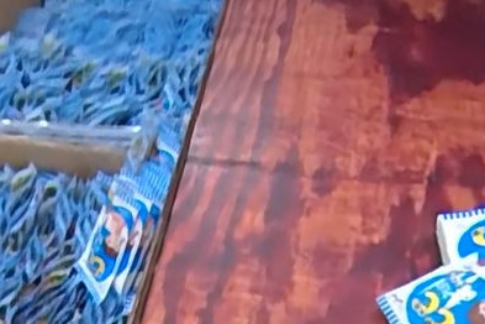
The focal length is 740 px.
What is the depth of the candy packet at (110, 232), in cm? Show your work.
Edge pixels: (134, 189), (92, 298)
Physical span: about 10.7 cm
Span in the image = sqrt((134 - 92)^2 + (298 - 189)^2) = 117 px
Distance = focal length * physical span / span in the image = 740 * 10.7 / 117 = 67.7 cm
